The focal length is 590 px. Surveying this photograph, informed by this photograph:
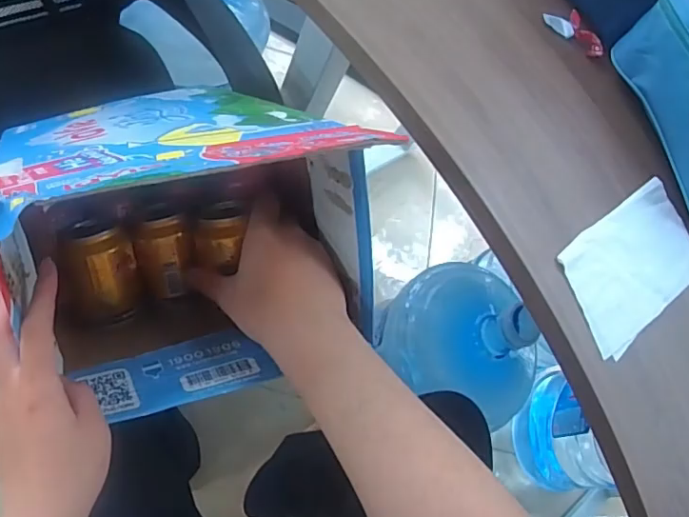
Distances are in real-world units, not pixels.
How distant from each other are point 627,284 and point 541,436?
2.544 feet

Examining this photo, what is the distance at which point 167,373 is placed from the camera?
420 mm

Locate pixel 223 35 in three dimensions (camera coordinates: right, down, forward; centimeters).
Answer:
(-12.2, -25.3, 61.8)

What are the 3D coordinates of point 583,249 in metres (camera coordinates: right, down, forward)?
(0.202, -0.012, 0.458)

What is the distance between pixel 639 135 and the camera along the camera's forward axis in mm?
548

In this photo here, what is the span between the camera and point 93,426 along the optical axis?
342mm

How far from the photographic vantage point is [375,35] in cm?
46.3

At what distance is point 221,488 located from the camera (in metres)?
0.949

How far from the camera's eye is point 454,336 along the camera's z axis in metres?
0.861

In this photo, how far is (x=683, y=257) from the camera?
20.12 inches

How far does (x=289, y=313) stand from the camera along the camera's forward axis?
413 millimetres

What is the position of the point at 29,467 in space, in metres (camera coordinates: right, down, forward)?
(-0.188, 0.128, 0.303)

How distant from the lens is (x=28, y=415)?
1.009 ft
